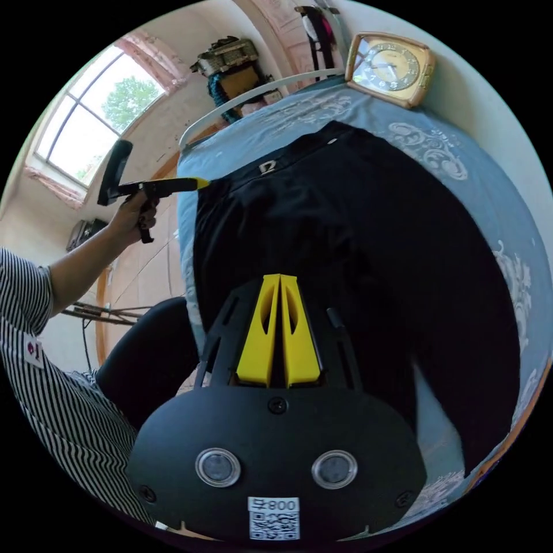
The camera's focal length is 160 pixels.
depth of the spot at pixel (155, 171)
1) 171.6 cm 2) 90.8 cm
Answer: 1
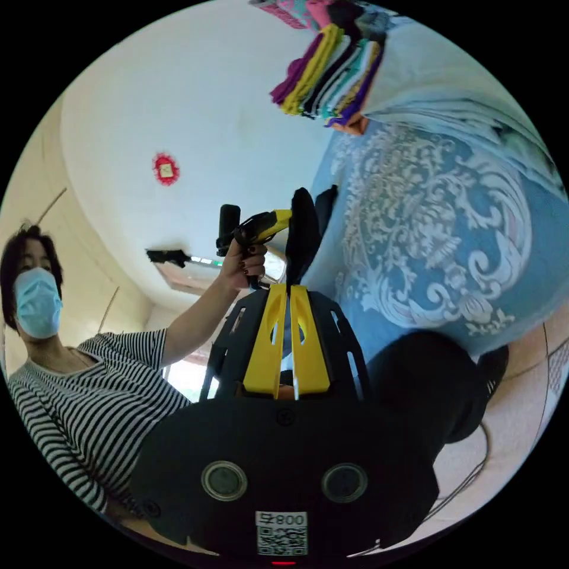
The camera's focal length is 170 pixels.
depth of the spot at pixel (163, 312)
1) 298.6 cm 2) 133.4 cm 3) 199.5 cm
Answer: 1
